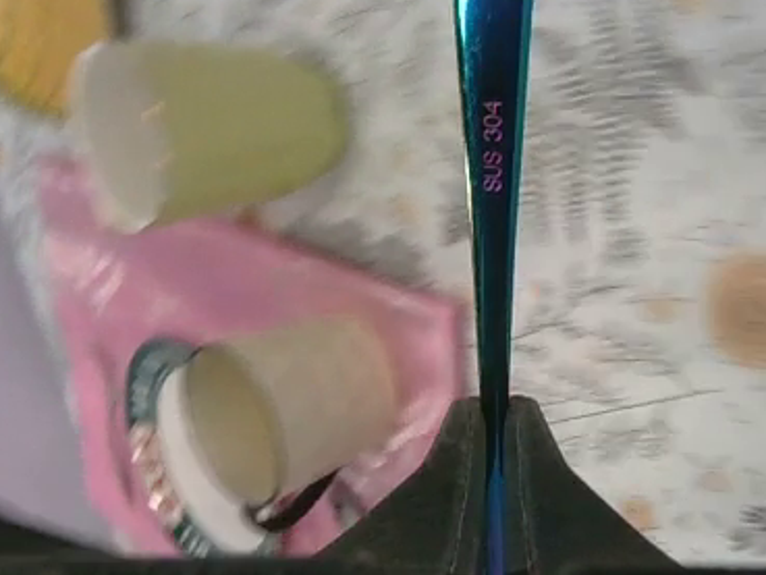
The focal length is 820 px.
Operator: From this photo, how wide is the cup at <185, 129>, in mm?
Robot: Around 77 mm, I'd say.
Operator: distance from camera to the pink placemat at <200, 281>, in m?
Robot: The depth is 0.551 m.
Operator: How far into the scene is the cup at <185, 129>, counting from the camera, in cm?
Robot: Close to 35.2 cm.
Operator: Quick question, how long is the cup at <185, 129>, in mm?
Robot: I'd put the cup at <185, 129> at 129 mm.
